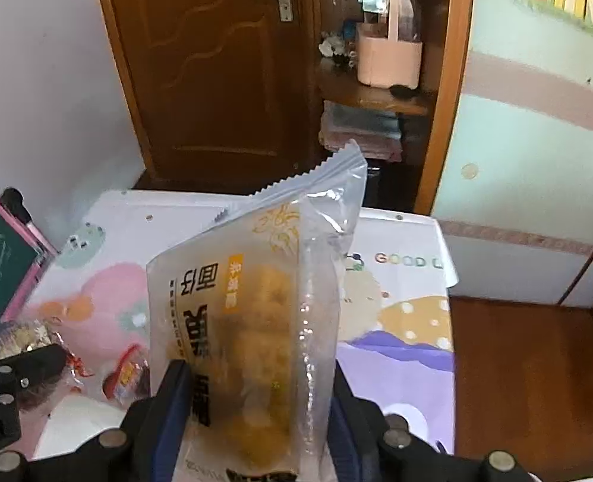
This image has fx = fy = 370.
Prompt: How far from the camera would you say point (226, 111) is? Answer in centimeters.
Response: 152.7

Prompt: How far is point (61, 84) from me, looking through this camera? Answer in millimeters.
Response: 1068

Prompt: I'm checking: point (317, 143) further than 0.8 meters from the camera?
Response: Yes.

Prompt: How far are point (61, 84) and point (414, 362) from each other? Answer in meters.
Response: 1.421

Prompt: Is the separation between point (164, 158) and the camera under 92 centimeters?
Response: No.

